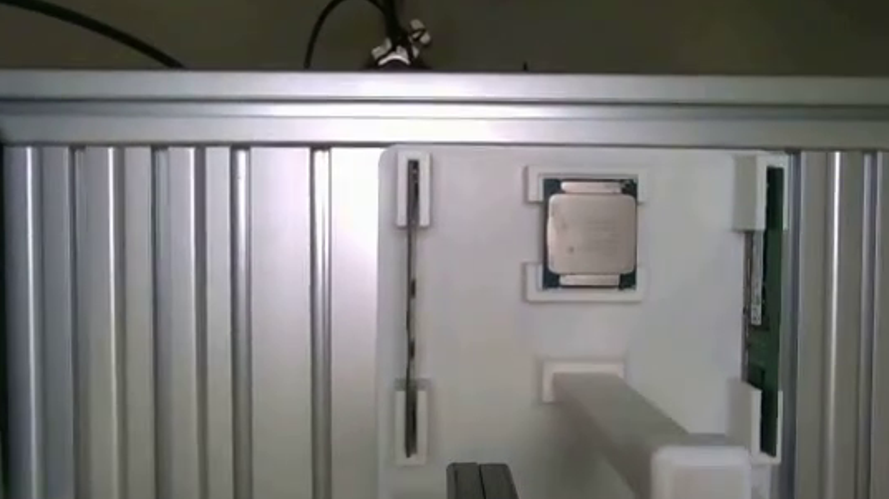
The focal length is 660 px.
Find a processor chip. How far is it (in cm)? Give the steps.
Position in the image: (592, 214)
Edges: (589, 287), (591, 179)
Span in the image = √((591 - 589)² + (287 - 179)²) = 108 px
Physical span ≈ 5.1 cm
Depth = focal length × physical span / span in the image = 660 × 5.1 / 108 = 31.2 cm
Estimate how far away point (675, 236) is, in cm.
32.2
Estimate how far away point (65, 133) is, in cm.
31.8
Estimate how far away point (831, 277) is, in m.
0.334
